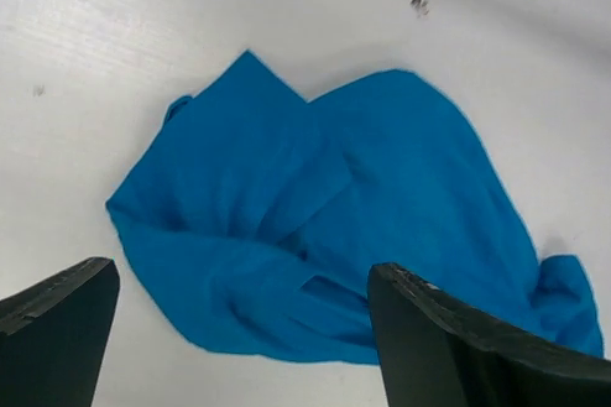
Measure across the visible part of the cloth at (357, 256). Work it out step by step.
Real size ≈ 22.3 cm
Endpoints: (345, 360), (379, 73)
Size in pixels = √((379 - 345)² + (360 - 73)²) = 289 px
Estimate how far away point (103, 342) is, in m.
0.14
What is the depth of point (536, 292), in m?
0.43
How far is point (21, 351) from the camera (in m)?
0.09
